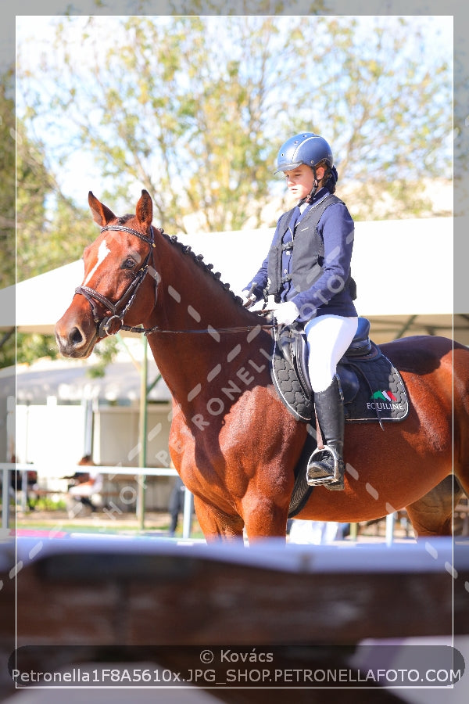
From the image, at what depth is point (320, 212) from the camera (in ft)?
24.7

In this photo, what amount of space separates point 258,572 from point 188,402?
14.9 ft

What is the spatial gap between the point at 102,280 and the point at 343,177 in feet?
92.8

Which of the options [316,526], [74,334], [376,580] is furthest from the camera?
[316,526]

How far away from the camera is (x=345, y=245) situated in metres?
7.28

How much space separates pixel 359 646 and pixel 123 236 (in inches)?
171

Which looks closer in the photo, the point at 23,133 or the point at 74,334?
the point at 74,334

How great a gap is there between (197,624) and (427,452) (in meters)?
5.59

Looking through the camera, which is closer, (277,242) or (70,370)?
(277,242)

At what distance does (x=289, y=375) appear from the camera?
730cm

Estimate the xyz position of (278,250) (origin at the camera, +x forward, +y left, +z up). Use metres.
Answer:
(7.92, -0.24, 0.54)

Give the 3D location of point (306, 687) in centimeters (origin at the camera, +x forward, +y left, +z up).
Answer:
(287, -14, -65)

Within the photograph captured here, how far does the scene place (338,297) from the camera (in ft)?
25.2

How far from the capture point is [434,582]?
110 inches

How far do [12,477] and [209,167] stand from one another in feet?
32.2

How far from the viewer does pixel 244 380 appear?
286 inches

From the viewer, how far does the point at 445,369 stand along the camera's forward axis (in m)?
8.75

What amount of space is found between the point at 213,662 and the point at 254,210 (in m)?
32.1

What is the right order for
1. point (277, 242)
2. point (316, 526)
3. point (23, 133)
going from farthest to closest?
point (23, 133) > point (316, 526) > point (277, 242)

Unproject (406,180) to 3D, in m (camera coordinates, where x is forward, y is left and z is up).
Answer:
(35.47, -4.12, 4.10)

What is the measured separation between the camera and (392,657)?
2844 mm

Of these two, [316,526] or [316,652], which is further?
[316,526]

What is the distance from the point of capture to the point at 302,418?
7230mm
